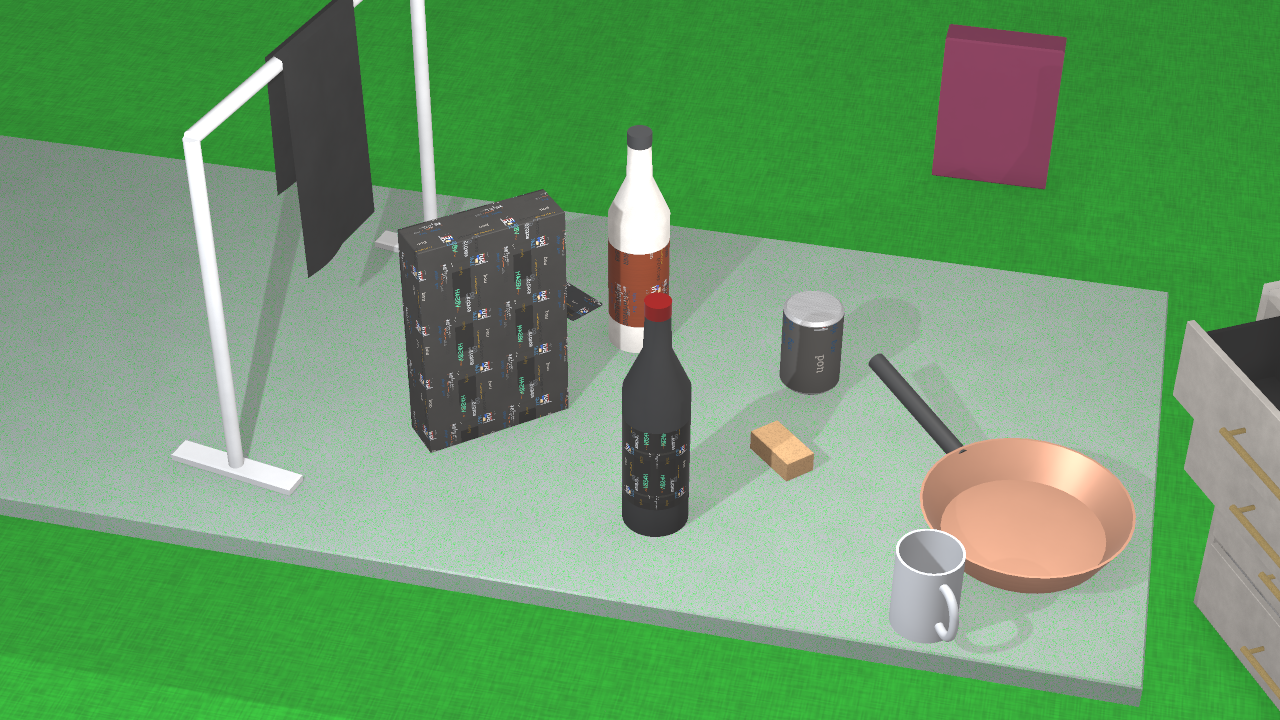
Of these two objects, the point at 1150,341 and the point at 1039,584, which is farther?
the point at 1150,341

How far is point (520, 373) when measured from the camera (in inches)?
100.10

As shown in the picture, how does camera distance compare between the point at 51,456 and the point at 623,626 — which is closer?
the point at 51,456

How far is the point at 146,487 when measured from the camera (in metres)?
2.490

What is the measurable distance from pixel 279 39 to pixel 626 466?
9.714 feet

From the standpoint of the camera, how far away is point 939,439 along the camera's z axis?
2.501m

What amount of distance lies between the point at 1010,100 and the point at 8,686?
91.58 inches

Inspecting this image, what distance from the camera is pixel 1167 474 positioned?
12.562ft

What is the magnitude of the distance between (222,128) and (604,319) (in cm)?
223.4

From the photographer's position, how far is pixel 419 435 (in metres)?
2.563

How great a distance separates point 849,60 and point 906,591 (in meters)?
2.927

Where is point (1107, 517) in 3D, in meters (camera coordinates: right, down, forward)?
(0.531, 0.179, 2.438)

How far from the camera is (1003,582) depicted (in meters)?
2.341

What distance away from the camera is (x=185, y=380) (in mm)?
2653

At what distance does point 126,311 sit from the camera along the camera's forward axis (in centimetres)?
276.8

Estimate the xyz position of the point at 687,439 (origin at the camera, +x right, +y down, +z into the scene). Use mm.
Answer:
(52, 88, 2369)

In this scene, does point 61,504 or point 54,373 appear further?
point 54,373
